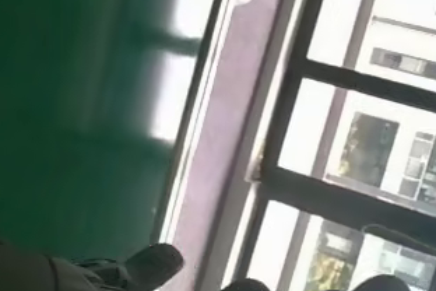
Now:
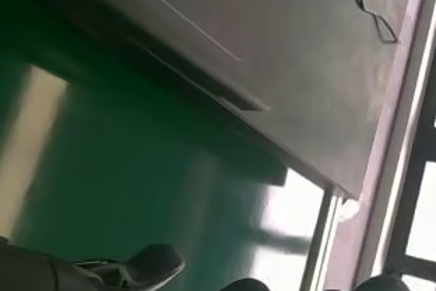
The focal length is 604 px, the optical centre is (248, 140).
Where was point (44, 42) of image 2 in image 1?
out of view
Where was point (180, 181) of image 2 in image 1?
out of view
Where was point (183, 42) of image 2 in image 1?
out of view
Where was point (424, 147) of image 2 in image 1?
out of view
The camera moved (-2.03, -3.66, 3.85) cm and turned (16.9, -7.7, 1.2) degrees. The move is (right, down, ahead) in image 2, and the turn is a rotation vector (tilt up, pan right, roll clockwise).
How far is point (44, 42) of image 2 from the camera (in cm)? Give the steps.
In image 1: out of view, so can't triangulate
Depth: about 30.6 cm
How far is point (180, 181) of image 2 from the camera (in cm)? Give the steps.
In image 1: out of view, so can't triangulate
Depth: about 41.4 cm
